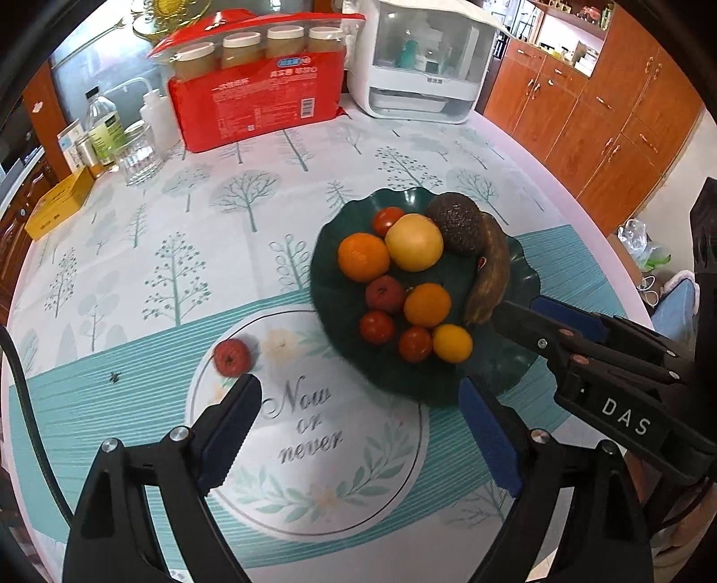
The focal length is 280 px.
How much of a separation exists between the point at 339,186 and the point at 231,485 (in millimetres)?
345

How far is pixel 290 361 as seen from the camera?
0.730ft

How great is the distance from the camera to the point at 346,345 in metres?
0.21

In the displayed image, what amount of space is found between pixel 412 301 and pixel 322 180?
0.703 feet

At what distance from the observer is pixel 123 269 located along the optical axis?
0.805 feet

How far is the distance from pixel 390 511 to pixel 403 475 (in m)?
0.03

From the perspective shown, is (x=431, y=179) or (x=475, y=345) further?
(x=431, y=179)

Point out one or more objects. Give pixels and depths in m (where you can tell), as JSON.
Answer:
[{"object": "dark green wavy plate", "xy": [515, 358], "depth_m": 0.213}, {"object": "white countertop appliance", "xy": [421, 58]}, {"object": "glass", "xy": [136, 157]}, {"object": "yellow box", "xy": [58, 202]}]

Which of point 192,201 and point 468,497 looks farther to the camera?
point 192,201

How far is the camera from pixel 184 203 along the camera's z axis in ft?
0.98

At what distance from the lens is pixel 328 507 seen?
0.17 meters

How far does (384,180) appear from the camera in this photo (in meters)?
0.35

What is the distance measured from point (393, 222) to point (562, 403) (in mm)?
228

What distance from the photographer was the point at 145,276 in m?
0.24

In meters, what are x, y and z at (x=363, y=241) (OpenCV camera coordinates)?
(0.005, -0.054, 0.237)

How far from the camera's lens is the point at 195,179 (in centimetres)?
32.5

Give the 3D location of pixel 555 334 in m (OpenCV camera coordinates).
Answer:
(0.091, 0.014, 0.103)

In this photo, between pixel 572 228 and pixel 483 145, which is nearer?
pixel 572 228
